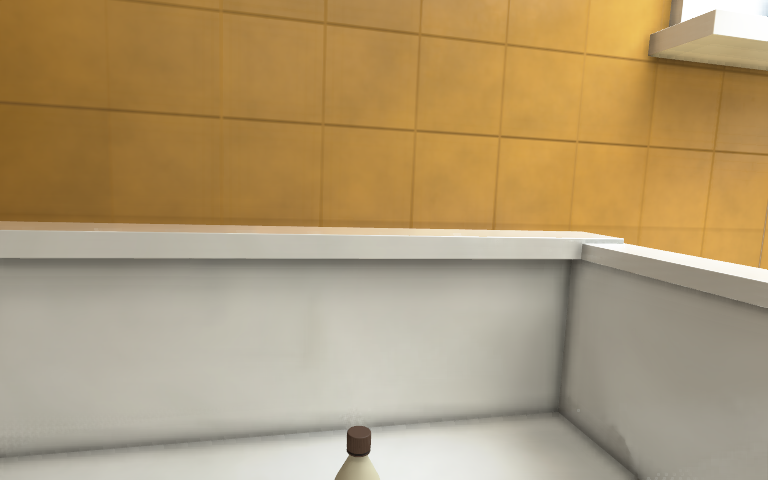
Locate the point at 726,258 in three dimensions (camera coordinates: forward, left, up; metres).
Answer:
(1.225, -0.917, -0.050)

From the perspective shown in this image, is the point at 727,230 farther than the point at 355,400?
Yes

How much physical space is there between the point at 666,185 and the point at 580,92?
338 mm

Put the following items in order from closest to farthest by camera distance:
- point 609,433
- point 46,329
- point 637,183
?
1. point 46,329
2. point 609,433
3. point 637,183

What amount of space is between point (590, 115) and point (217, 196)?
86.3 cm

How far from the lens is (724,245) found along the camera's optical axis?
121.8 centimetres

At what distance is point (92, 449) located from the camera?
737 millimetres

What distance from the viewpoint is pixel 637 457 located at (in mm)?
723

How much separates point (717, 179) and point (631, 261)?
685 millimetres

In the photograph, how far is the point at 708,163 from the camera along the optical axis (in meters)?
1.173

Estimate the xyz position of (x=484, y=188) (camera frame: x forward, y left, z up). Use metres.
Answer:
(1.045, -0.230, 0.118)

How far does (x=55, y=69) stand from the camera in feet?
2.723

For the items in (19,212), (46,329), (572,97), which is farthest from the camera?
(572,97)

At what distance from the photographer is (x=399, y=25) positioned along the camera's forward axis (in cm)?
95.6

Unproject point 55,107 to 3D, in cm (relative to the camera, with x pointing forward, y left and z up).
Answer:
(83.7, 60.1, 24.3)

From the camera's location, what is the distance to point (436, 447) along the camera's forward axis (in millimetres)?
784

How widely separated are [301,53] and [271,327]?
21.40 inches

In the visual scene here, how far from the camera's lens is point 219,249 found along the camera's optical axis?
0.703 m

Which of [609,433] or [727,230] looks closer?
[609,433]

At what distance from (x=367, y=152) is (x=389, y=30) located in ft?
0.837

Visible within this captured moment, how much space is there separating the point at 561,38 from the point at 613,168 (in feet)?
1.088

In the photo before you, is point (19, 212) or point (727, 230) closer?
point (19, 212)

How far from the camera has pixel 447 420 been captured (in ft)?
2.867
